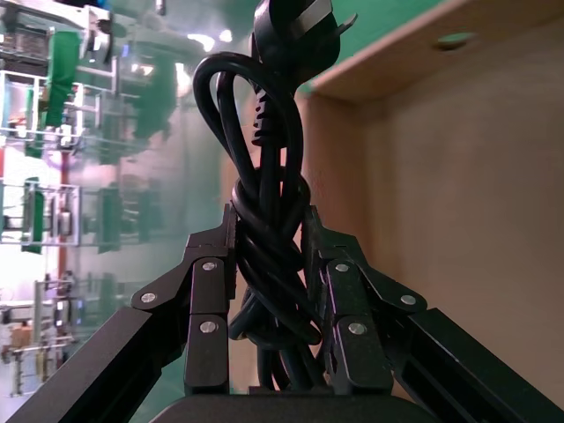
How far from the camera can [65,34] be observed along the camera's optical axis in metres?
3.69

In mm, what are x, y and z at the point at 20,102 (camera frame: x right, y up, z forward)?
(-4330, 1811, 5978)

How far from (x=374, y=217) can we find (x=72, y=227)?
6.74 m

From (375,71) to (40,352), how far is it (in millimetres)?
7149

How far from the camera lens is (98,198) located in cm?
460.5

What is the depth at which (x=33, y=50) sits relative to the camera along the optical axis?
488.8cm

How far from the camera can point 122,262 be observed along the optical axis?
3.62 m

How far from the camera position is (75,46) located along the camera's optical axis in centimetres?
374.8

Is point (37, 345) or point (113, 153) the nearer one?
point (113, 153)

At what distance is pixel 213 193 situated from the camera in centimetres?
209.2

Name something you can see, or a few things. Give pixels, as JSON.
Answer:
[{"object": "coiled black power cord", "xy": [266, 175]}]

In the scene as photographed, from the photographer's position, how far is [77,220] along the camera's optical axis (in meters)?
5.73

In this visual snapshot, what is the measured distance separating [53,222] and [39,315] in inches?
59.78

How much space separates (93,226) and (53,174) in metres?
2.94

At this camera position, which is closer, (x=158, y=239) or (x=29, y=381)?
(x=158, y=239)

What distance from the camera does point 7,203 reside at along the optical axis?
18.863 feet

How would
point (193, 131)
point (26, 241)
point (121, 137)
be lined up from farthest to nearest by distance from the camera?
point (26, 241)
point (121, 137)
point (193, 131)

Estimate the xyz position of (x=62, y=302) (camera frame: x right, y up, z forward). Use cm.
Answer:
(-378.4, -157.2, 624.9)
